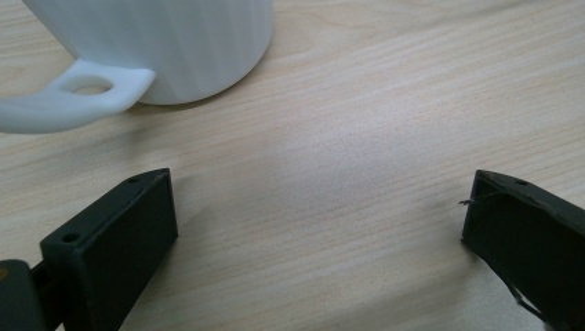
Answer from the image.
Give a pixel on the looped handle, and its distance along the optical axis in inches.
(65, 102), 3.2 inches

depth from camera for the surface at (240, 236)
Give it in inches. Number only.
3.9

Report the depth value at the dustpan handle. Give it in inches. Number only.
no dustpan handle visible

